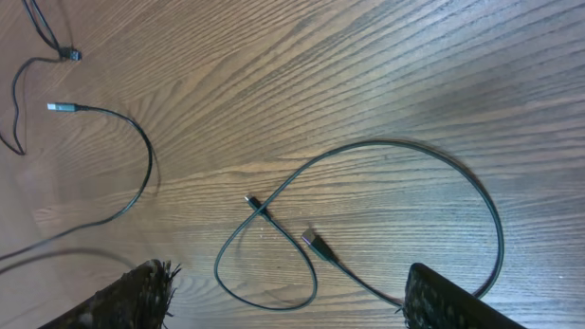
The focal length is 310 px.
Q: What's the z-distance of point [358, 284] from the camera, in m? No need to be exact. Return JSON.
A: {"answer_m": 0.34}
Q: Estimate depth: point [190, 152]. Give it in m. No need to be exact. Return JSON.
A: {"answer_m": 0.40}
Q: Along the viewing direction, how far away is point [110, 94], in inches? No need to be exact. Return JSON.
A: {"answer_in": 18}
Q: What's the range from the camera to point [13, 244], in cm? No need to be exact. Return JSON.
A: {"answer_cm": 72}
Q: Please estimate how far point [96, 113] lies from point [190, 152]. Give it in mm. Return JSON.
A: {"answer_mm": 205}
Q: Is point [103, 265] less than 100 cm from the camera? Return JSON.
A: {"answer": true}
